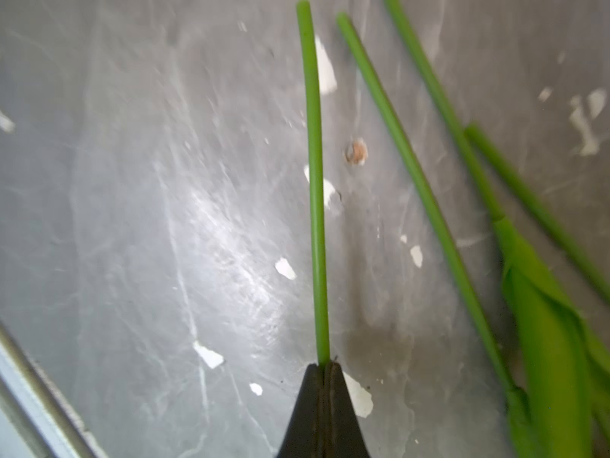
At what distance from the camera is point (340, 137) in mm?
112

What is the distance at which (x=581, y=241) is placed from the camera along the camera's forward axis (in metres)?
0.105

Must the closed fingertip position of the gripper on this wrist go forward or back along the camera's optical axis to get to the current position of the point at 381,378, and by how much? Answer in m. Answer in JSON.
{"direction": "forward", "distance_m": 0.023}

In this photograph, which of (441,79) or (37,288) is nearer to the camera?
(441,79)

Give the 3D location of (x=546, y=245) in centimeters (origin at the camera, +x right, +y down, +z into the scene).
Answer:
(10.5, 0.7, 10.7)

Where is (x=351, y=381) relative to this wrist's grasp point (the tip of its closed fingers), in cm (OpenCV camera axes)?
(1.6, 1.5, 2.4)

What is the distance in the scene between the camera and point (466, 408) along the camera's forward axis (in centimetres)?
11.4

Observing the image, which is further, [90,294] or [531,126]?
[90,294]

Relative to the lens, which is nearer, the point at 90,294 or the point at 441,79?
the point at 441,79

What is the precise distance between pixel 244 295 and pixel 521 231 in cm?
12.6

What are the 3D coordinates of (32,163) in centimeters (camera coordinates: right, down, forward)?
(-12.8, -2.9, 12.8)

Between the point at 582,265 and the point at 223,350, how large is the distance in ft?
0.539

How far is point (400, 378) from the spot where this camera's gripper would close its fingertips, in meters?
0.046

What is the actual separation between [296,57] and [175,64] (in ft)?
0.178

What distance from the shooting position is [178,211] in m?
0.122

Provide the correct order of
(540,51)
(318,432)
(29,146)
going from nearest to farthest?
(318,432) → (540,51) → (29,146)

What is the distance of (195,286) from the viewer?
124 mm

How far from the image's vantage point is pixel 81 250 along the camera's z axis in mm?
129

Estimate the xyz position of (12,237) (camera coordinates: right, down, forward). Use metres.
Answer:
(-0.141, 0.004, 0.132)

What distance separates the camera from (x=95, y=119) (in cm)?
12.4

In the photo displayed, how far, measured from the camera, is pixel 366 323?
0.117 meters

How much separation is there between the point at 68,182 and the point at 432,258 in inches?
6.76

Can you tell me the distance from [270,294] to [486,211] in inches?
4.00

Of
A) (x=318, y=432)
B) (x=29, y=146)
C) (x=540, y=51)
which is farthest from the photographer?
(x=29, y=146)

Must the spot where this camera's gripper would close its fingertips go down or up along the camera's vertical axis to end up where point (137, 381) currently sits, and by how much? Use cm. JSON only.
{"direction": "down", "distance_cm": 1.8}

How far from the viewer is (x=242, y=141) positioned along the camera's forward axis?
11.7cm

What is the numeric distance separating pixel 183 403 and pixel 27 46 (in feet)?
0.559
